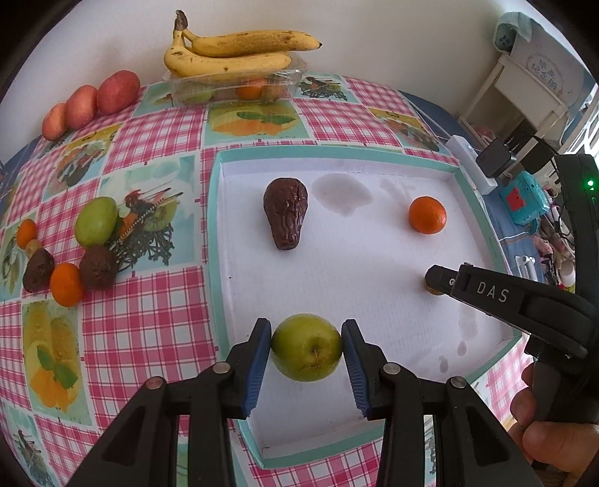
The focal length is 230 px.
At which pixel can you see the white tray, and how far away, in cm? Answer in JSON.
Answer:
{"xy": [359, 277], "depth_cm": 18.0}

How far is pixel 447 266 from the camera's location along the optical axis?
0.205 metres

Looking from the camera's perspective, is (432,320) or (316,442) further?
(432,320)

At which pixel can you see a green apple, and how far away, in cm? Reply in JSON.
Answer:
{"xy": [306, 347], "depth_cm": 10.2}

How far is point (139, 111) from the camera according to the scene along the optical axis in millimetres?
219

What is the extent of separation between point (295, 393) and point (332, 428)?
0.040 m

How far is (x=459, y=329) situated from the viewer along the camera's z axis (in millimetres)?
182

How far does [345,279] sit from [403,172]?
0.512ft

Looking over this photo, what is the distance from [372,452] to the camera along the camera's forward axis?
129 mm

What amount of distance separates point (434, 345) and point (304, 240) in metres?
0.148

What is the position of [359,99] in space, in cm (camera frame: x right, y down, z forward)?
(9.7, -28.5, 31.6)

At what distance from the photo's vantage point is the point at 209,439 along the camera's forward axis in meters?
0.044

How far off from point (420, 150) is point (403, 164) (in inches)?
3.39

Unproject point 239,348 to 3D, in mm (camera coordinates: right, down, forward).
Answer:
(-27, 35, 89)

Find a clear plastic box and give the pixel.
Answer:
[236,88]

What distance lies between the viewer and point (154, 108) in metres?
0.225

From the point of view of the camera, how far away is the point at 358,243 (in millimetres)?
191

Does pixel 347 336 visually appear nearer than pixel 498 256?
Yes

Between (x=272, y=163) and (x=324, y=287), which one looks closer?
(x=324, y=287)

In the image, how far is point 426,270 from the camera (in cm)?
19.6
